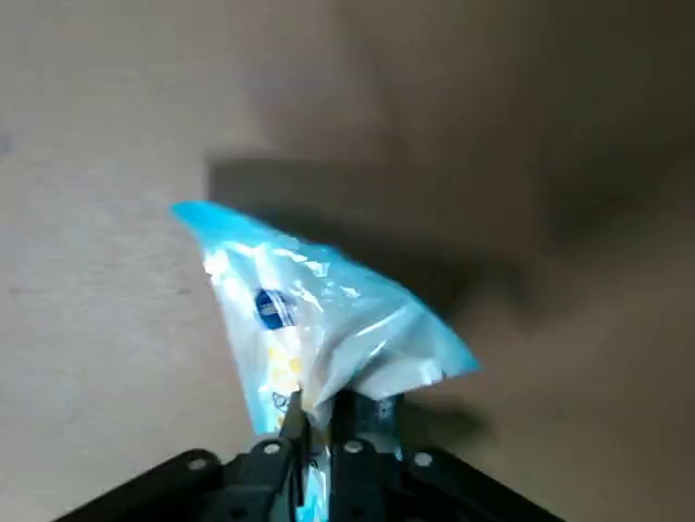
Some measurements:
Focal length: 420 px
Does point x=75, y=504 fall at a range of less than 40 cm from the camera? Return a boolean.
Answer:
true
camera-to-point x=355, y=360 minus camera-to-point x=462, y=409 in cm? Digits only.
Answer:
-4.4
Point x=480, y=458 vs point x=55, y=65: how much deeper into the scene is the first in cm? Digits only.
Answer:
8.3
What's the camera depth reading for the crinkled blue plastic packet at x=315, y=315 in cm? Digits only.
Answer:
12.7
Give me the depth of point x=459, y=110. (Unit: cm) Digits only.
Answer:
11.3
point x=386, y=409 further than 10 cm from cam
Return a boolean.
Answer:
true
